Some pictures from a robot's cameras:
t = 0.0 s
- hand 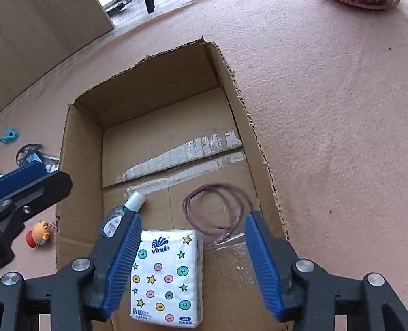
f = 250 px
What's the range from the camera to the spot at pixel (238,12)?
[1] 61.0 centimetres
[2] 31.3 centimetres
[2] 31.3 centimetres

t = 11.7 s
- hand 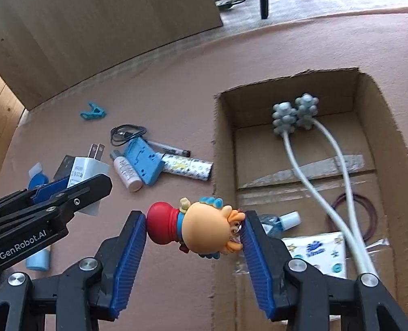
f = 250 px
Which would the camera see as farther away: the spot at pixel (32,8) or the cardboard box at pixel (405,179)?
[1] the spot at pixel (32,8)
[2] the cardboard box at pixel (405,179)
[1] the spot at pixel (32,8)

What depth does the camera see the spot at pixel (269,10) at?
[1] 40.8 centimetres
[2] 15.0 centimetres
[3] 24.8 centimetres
[1] 40.8 centimetres

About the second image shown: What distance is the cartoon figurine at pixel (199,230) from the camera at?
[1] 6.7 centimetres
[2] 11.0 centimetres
[2] 11.0 centimetres

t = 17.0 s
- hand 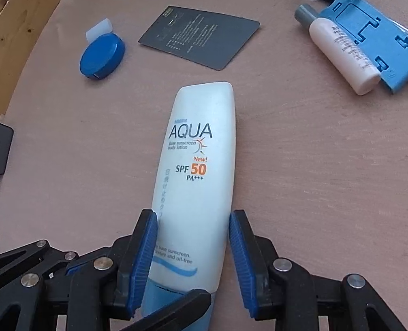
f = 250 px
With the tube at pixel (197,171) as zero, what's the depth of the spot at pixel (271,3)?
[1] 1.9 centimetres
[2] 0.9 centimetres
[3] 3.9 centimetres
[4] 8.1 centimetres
[3] 3.9 centimetres

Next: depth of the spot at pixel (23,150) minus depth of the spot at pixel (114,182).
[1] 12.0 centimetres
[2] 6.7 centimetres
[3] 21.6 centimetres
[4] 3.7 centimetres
[2] 6.7 centimetres

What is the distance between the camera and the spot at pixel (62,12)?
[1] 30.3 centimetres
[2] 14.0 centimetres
[1] 30.3 centimetres

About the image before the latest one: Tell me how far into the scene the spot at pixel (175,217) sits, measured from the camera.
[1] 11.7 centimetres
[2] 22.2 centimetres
[1] 11.7 centimetres

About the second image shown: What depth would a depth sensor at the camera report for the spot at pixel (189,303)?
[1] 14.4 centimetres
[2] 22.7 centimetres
[2] 22.7 centimetres

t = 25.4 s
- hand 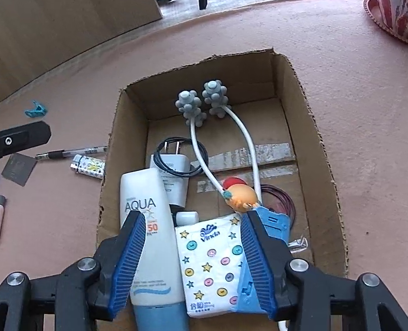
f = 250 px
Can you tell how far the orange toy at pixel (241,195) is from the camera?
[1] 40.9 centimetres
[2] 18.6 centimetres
[2] 18.6 centimetres

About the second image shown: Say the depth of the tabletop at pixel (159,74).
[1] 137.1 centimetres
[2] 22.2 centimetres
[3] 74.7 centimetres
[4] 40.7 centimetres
[4] 40.7 centimetres

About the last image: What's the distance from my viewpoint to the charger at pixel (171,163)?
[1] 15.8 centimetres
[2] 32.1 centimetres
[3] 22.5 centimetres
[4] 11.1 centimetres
[3] 22.5 centimetres

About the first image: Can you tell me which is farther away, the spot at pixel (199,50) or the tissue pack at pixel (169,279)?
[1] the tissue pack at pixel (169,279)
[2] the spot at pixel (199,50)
[2] the spot at pixel (199,50)

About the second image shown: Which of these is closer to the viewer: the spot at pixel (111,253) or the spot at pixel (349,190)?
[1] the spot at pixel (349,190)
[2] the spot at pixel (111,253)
[2] the spot at pixel (111,253)

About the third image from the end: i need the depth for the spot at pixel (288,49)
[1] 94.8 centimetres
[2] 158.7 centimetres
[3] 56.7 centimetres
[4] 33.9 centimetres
[4] 33.9 centimetres

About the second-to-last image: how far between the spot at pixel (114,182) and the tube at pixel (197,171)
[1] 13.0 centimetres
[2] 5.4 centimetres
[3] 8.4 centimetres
[3] 8.4 centimetres

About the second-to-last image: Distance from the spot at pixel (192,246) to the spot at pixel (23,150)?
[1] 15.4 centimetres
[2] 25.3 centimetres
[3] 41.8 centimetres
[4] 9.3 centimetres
[2] 25.3 centimetres

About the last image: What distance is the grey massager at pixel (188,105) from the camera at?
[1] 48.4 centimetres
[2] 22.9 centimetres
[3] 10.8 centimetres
[2] 22.9 centimetres

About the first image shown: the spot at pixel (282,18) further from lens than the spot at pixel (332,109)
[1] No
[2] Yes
[2] Yes

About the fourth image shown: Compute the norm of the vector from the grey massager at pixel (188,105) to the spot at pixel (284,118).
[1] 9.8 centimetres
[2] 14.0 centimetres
[1] 9.8 centimetres

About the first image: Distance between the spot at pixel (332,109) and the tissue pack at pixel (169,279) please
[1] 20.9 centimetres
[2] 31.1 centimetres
[1] 20.9 centimetres

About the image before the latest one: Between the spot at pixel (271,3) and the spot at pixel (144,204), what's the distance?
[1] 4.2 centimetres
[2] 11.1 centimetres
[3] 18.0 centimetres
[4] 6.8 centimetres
[3] 18.0 centimetres

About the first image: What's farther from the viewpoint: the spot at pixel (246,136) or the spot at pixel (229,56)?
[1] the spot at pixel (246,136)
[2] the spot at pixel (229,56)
[2] the spot at pixel (229,56)

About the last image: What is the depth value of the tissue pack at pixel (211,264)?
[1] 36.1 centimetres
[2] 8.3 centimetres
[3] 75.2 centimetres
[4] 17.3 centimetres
[4] 17.3 centimetres

